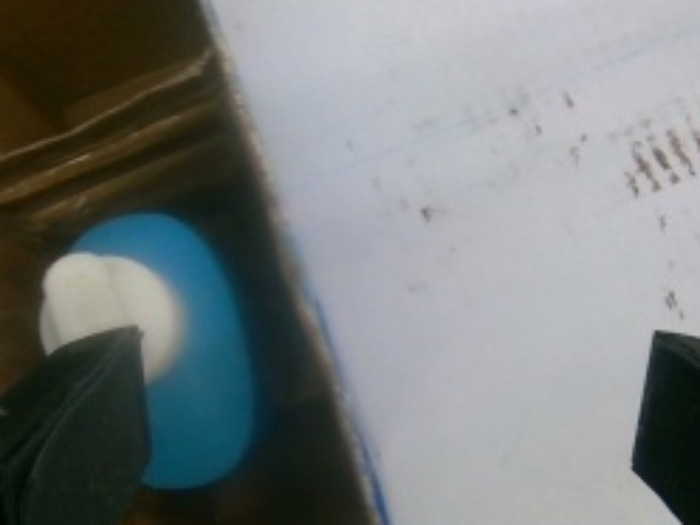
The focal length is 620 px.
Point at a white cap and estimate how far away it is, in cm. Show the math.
Location: (108, 294)
Opposite edges: (46, 292), (183, 335)
Size in pixels = sqrt((183 - 46)^2 + (335 - 292)^2) = 144 px
Physical size: about 3.3 cm
Distance = focal length * physical size / size in pixels = 620 * 3.3 / 144 = 14.2 cm
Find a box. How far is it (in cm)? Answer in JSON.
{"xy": [40, 88], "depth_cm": 31.2}
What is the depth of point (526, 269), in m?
0.34
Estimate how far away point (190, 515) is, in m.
0.29
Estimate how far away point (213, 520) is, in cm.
32.0
